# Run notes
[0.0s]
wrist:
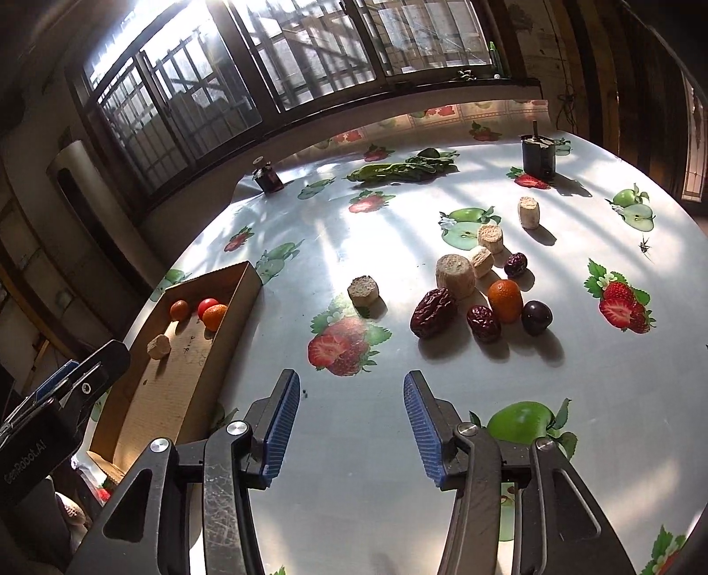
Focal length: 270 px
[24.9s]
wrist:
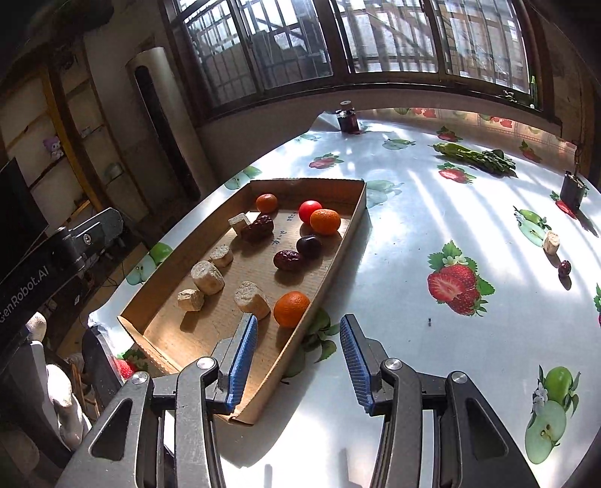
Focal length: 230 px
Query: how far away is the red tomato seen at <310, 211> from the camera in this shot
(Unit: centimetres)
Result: 28.0 cm
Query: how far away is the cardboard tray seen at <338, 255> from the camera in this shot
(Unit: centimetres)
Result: 20.9 cm
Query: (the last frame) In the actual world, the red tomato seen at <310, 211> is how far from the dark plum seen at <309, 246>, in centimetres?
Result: 5.9 cm
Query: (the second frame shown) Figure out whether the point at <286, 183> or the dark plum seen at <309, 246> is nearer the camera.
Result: the dark plum seen at <309, 246>
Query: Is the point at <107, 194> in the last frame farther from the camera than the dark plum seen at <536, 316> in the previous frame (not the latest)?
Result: yes
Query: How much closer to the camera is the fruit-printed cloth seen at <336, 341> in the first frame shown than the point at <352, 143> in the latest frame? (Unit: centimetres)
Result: 27.4 cm
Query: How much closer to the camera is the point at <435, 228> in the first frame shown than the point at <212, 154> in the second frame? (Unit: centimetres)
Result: 154.1 cm
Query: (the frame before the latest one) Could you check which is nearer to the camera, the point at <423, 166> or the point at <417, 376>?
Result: the point at <417, 376>
